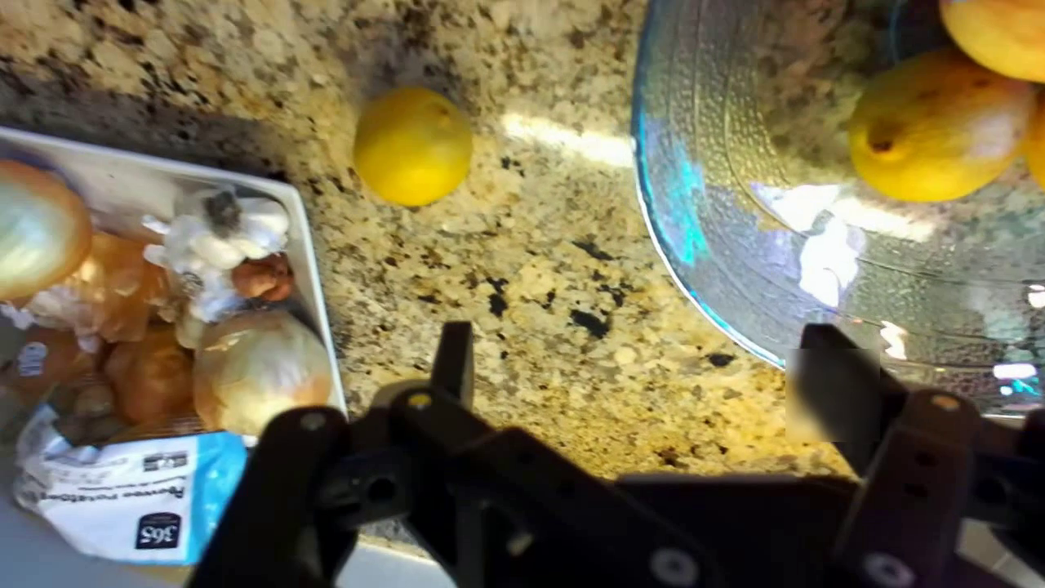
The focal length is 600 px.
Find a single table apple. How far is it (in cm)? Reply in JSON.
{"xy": [412, 148], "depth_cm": 28.2}
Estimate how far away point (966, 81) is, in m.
0.219
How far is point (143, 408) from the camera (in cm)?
44.1
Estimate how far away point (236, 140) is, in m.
0.361
